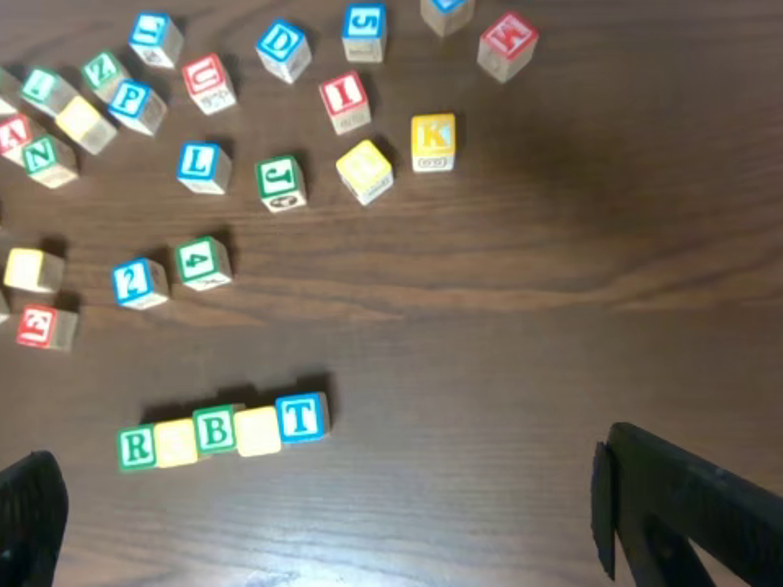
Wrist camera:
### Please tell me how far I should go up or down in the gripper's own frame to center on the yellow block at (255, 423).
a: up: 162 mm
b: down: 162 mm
b

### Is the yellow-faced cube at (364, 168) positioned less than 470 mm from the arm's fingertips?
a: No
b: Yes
b

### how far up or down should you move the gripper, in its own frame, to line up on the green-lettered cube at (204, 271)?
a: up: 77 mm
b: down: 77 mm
b

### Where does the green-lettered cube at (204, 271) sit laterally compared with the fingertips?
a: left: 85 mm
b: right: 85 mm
a

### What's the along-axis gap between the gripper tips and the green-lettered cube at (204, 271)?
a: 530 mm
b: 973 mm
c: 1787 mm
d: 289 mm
d

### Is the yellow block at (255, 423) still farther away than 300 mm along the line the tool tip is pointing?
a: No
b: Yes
a

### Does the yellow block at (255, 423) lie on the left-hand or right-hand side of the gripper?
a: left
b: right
a

